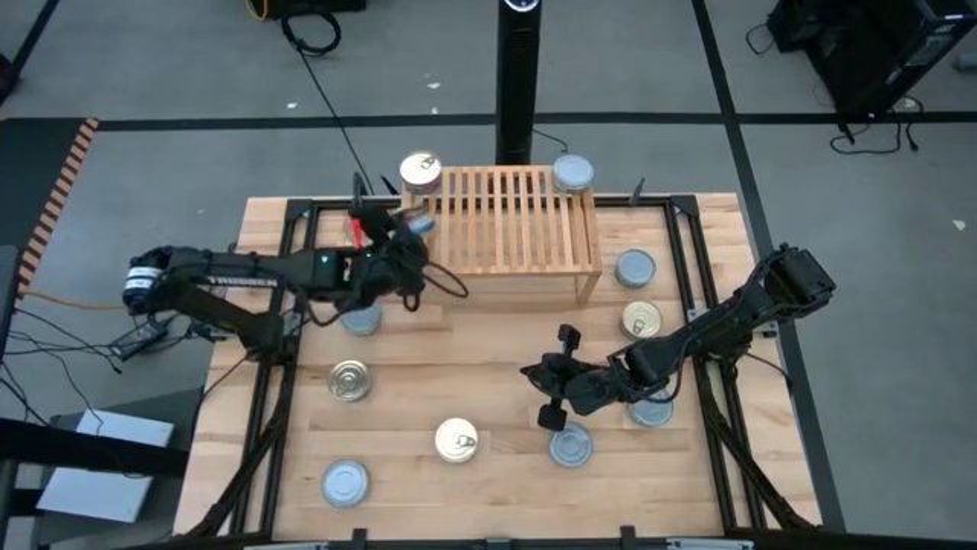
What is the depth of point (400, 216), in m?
0.867
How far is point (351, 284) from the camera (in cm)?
70.5
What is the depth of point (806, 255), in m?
0.679
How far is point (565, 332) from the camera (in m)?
0.866
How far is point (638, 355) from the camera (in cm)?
75.7
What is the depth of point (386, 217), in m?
0.794
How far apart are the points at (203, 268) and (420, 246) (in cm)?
30.5
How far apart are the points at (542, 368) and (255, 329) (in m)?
0.521
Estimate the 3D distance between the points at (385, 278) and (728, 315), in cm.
49.0
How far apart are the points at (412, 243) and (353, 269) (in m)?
0.107
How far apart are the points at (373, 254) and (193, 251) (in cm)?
25.0
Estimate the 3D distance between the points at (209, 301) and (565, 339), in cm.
59.8
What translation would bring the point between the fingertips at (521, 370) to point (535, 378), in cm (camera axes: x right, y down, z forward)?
2.2, 0.7, -3.7
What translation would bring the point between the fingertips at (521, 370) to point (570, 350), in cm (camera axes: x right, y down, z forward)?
8.5, -4.5, -4.5
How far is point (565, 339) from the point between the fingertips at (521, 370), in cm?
11.5
